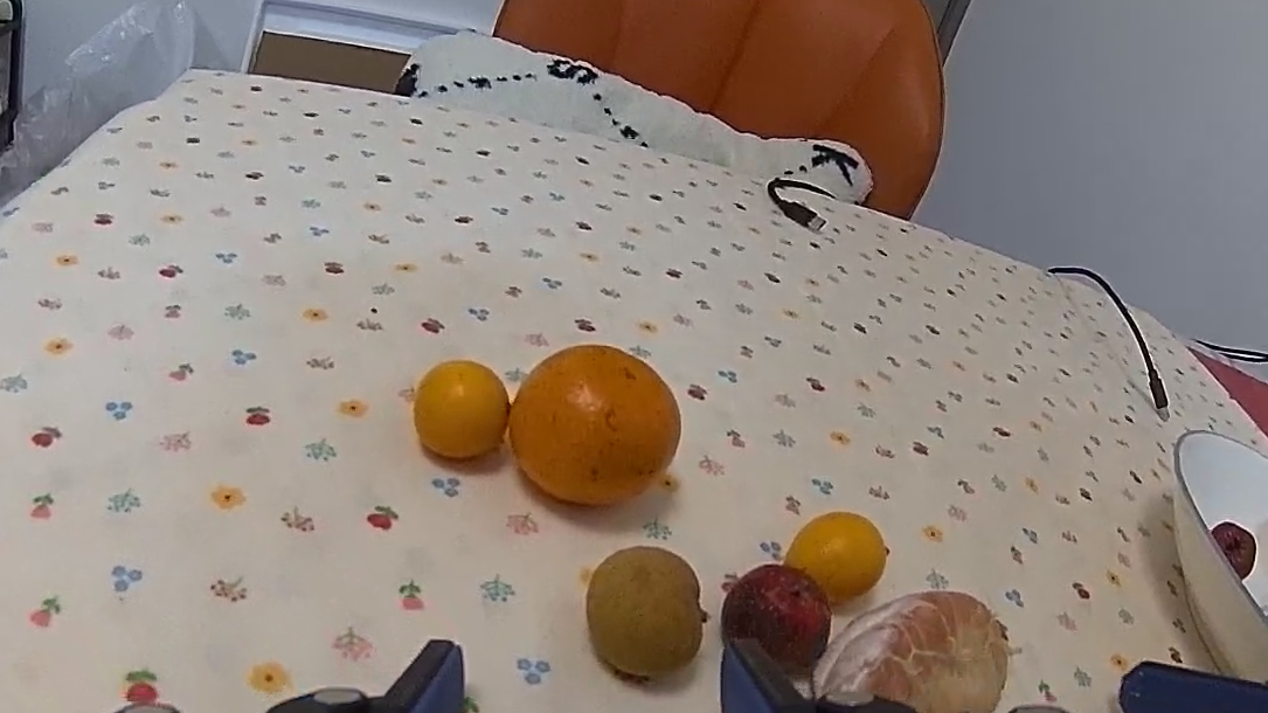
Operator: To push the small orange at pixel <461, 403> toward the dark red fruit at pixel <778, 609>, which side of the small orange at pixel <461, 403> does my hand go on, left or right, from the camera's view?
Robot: left
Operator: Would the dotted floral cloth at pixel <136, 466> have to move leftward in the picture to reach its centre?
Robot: no
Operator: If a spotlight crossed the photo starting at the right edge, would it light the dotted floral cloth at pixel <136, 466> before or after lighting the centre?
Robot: after
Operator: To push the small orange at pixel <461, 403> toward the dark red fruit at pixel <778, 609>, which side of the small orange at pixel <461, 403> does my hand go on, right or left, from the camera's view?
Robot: left
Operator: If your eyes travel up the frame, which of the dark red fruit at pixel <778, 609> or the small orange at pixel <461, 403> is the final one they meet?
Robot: the small orange
